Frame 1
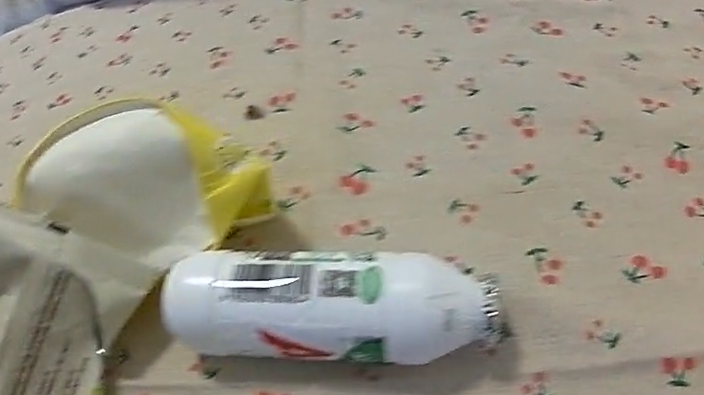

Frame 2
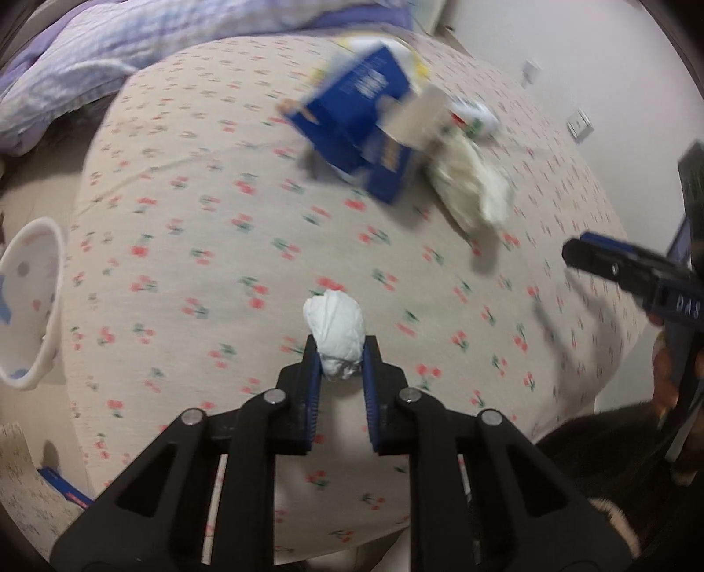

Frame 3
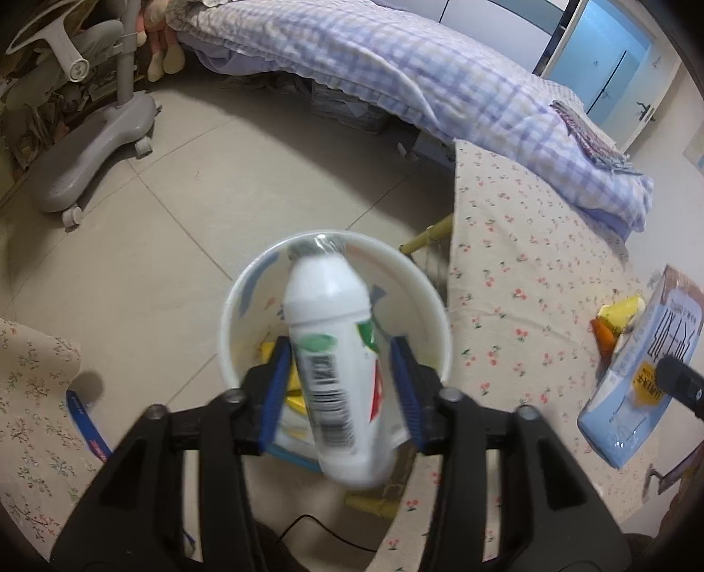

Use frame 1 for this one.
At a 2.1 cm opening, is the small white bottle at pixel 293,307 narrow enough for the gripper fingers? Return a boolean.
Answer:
False
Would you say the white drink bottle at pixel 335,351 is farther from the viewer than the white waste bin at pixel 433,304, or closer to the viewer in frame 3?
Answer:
Closer.
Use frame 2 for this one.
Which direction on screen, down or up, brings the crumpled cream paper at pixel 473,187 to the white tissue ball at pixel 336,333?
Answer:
Down.
